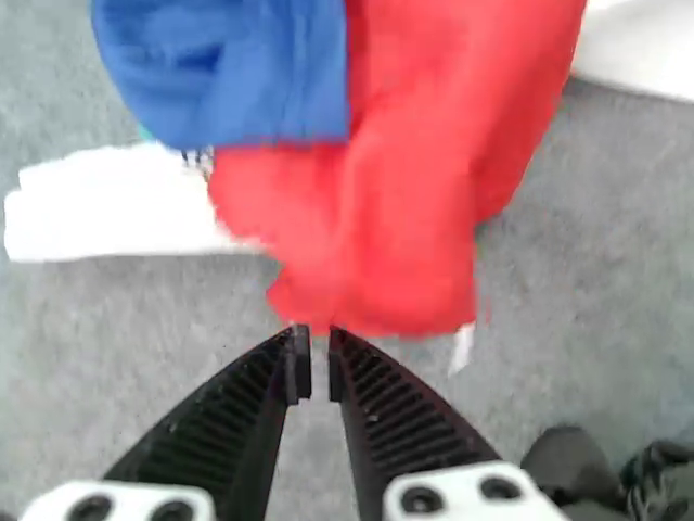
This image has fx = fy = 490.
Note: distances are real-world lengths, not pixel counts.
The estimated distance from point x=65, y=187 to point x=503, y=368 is 229 millimeters.
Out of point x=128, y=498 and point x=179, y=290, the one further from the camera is point x=179, y=290.
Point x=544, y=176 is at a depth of 228 millimeters.
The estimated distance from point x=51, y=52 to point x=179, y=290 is 118 millimeters.
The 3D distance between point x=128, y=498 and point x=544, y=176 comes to 213 millimeters.
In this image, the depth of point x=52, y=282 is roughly 240 millimeters.
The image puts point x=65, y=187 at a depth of 226 millimeters.
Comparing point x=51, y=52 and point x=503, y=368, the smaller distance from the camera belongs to point x=51, y=52.
